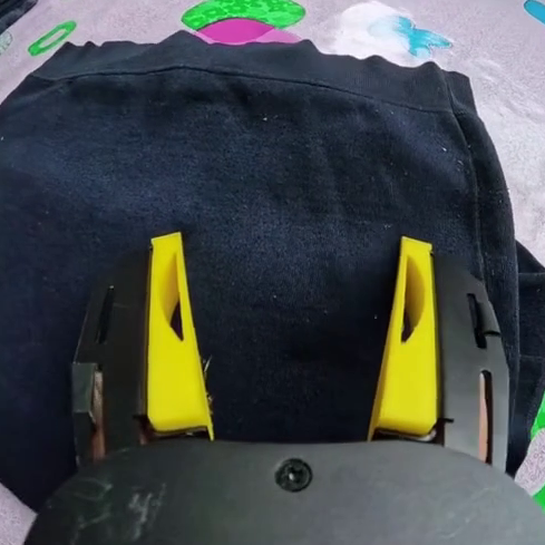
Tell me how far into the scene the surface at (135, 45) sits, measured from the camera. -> 54.5 centimeters
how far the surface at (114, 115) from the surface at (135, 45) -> 25.0 centimeters
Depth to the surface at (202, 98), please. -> 44.1 centimeters
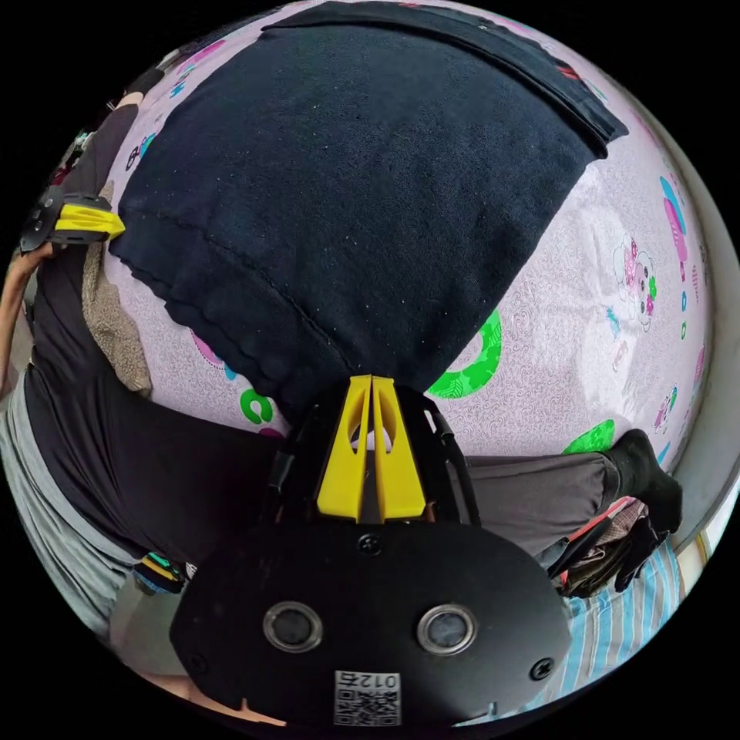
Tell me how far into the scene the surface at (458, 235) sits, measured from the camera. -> 25.9 centimeters
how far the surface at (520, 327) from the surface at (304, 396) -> 42.2 centimeters
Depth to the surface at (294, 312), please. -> 33.9 centimeters
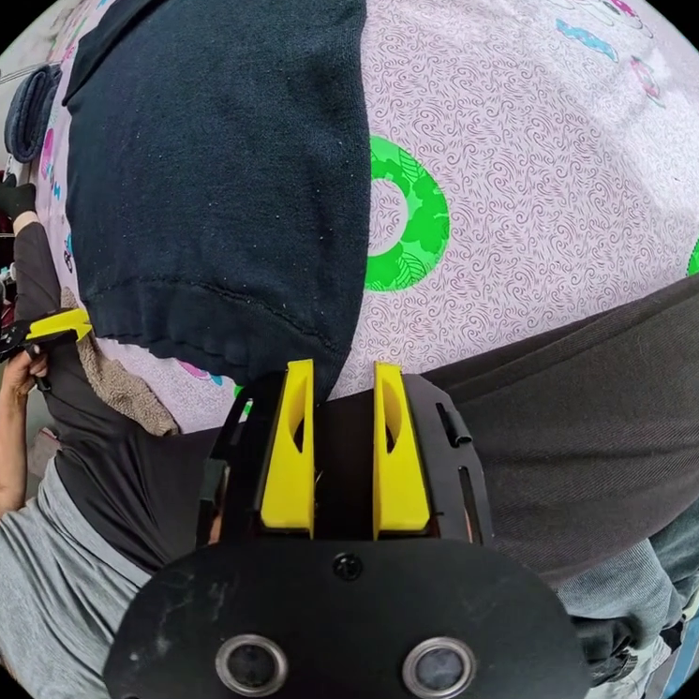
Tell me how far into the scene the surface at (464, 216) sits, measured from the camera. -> 26.7 centimeters
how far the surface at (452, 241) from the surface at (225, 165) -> 31.4 centimeters
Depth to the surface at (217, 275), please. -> 38.9 centimeters
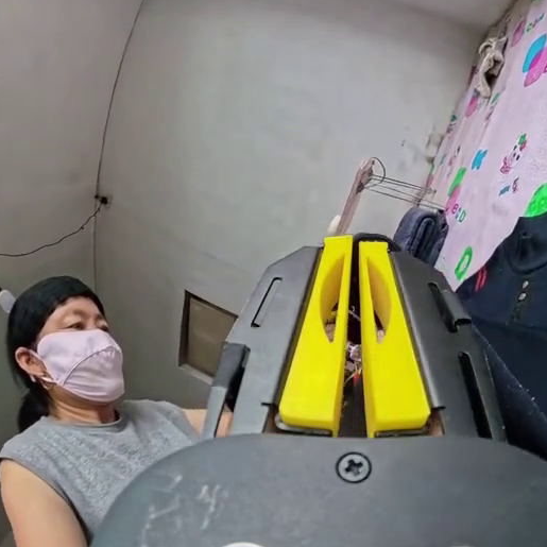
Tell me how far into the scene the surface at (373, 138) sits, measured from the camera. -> 216.9 centimeters
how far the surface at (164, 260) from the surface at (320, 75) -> 254.9 centimeters
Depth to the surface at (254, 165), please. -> 262.2 centimeters
